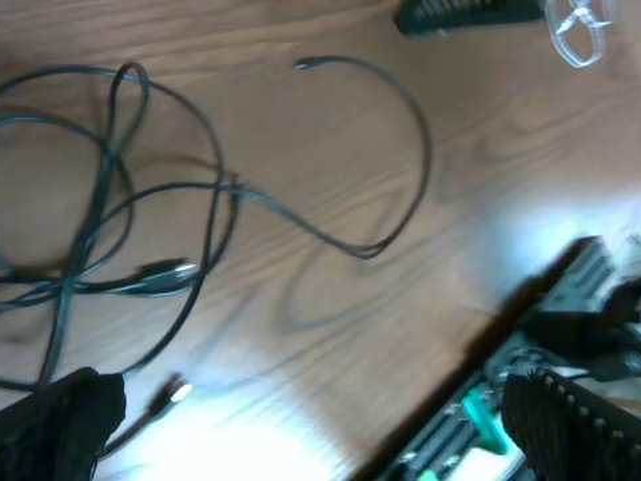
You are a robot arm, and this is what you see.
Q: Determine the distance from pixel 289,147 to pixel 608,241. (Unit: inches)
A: 21.1 inches
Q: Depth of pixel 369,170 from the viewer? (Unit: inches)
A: 18.0 inches
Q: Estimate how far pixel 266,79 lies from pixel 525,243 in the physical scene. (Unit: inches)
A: 15.2 inches
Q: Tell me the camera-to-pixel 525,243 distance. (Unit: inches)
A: 22.2 inches
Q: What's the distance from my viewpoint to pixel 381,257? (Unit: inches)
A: 17.7 inches
